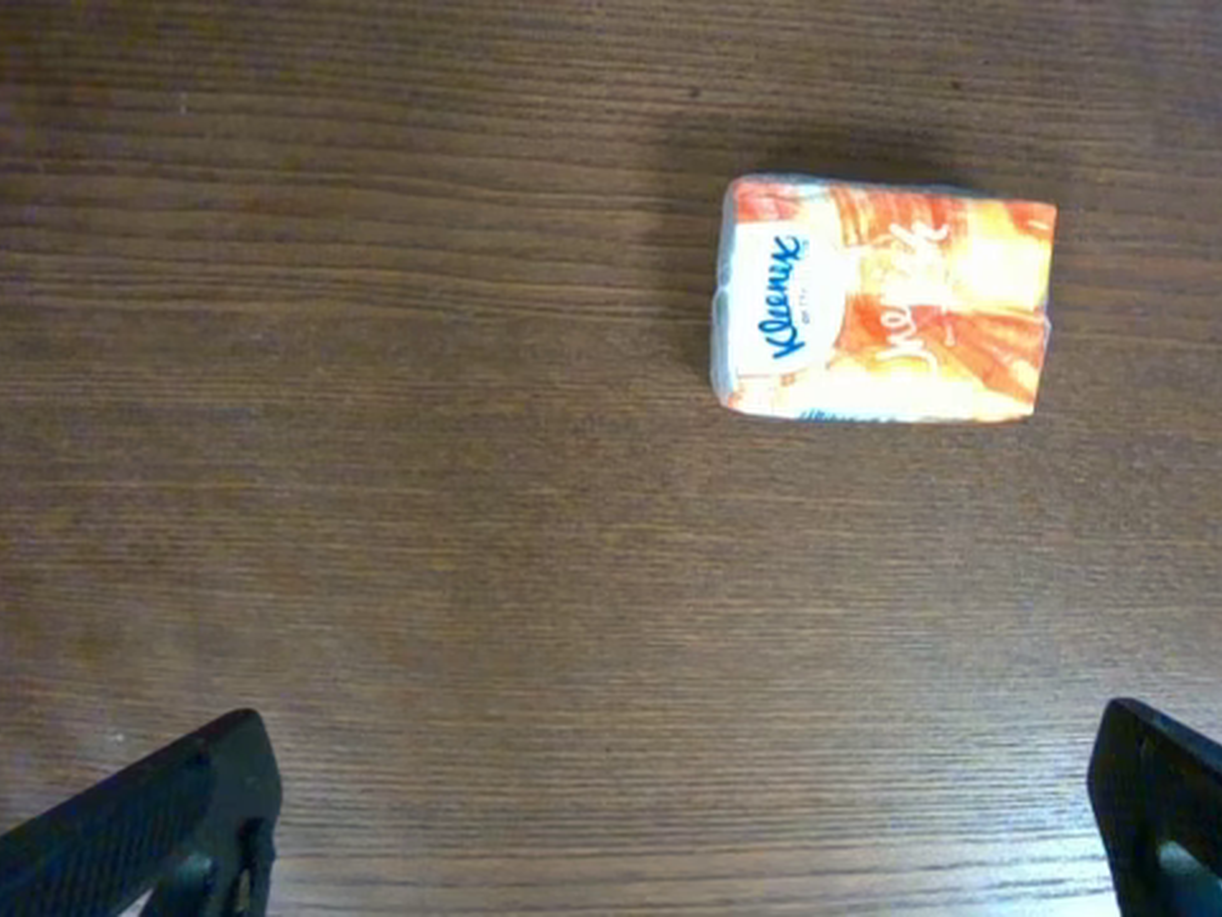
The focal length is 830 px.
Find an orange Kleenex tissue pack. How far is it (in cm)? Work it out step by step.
Pixel: (882, 322)
Opposite edges: (718, 290), (1045, 318)
Span in the image = sqrt((1045 - 718)**2 + (318 - 290)**2) = 328 px
Actual span ~ 7.7 cm
Depth = focal length * actual span / span in the image = 830 * 7.7 / 328 = 19.5 cm
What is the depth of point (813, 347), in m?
0.189
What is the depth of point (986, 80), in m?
0.210
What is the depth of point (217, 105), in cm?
20.0
